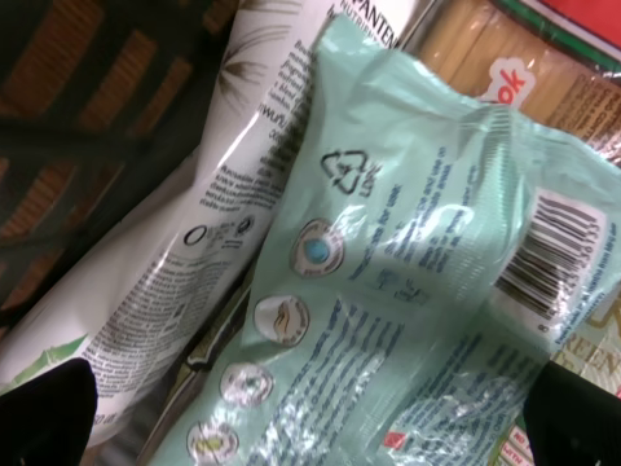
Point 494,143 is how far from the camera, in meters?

0.087

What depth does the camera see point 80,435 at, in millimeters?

90

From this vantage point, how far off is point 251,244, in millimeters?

130

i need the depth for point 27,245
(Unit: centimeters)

11.4

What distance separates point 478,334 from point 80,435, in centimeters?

9.0

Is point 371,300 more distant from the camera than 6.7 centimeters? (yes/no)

Yes.

